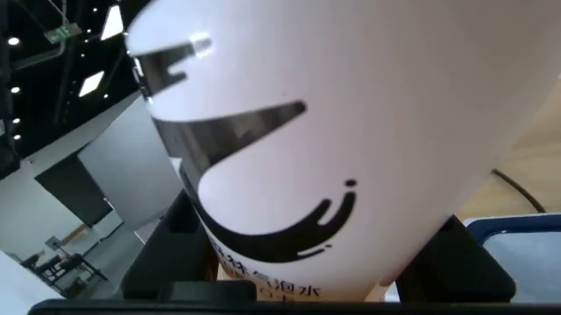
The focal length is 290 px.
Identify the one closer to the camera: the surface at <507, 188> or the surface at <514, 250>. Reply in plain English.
The surface at <514, 250> is closer to the camera.
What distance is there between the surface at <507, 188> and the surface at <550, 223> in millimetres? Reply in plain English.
That's roughly 85 mm.
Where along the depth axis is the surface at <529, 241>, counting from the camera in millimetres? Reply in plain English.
293 mm, roughly.
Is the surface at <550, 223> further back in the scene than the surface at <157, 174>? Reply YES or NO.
NO
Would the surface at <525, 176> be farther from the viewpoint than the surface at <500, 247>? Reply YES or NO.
YES
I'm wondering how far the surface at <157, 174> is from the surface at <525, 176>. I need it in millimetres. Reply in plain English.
Estimated: 781 mm.
